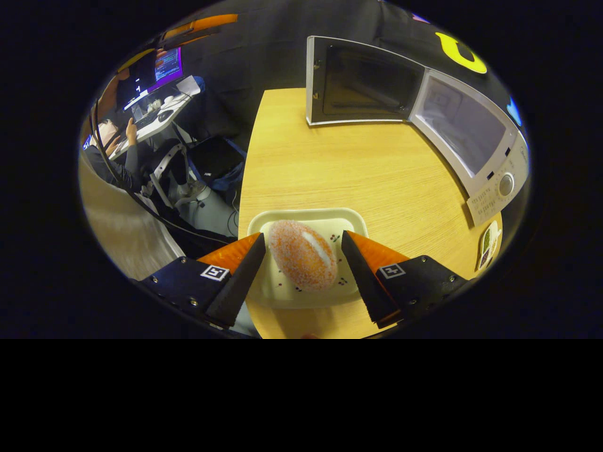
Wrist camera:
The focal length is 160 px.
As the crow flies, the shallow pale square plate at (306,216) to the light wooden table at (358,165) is 138 millimeters.
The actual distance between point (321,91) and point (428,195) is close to 302 millimeters.
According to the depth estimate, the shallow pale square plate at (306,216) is 192 millimeters from the camera.
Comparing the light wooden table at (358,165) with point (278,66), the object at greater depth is point (278,66).
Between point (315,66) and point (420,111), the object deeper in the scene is point (420,111).
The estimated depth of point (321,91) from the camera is 250 millimeters.
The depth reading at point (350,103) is 285 millimeters.
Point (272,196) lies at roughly 219 millimeters from the camera.
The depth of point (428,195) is 204 millimeters.
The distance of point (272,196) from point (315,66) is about 263 millimeters.
